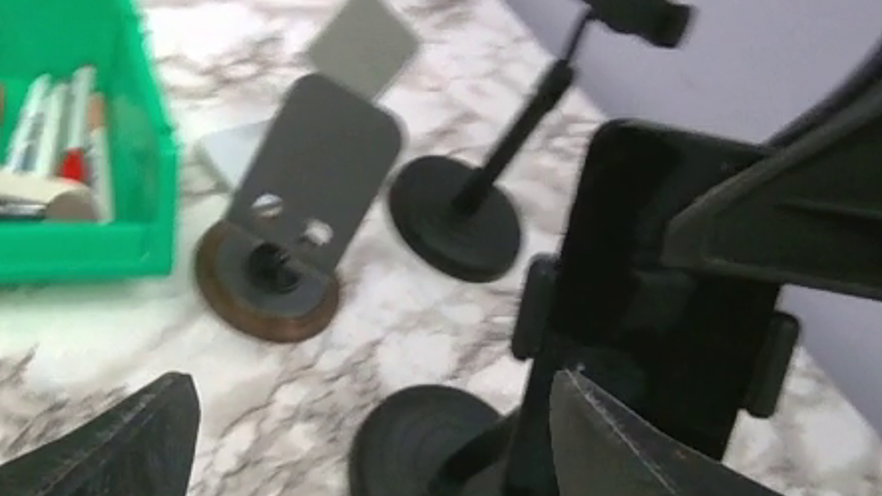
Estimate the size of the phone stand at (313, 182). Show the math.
True size ~ 14.9 cm
Endpoints: (240, 331), (357, 96)
Apparent size = sqrt((357 - 240)**2 + (331 - 96)**2) = 263 px
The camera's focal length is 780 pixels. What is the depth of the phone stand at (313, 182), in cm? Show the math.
Distance = focal length * true size / apparent size = 780 * 14.9 / 263 = 44.2 cm
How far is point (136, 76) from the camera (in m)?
0.427
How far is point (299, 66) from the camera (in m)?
0.620
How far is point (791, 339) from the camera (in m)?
0.245
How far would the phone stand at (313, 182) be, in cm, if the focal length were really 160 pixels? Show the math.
Distance = focal length * true size / apparent size = 160 * 14.9 / 263 = 9.1 cm
